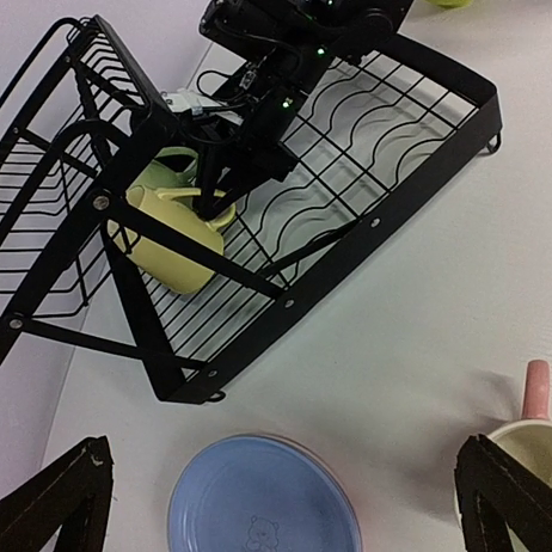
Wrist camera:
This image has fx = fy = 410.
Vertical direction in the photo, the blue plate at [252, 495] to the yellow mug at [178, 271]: up.
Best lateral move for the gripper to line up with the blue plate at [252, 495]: left.
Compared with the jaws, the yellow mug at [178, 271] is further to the left in the image.
